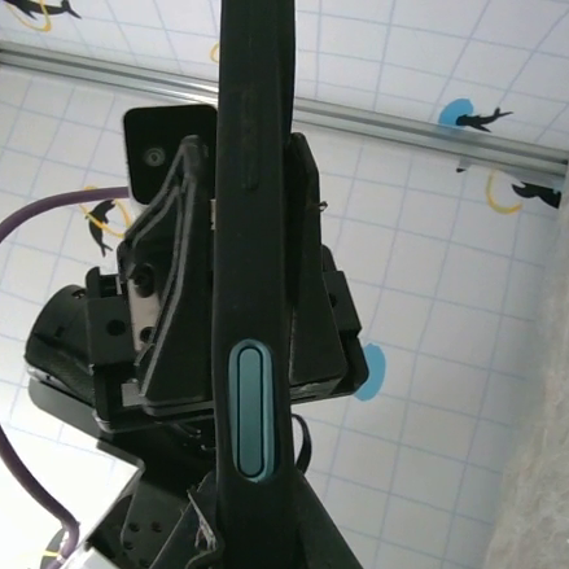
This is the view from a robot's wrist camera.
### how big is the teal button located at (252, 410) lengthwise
approx. 1.9 centimetres

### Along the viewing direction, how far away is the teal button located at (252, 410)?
approx. 6.9 centimetres

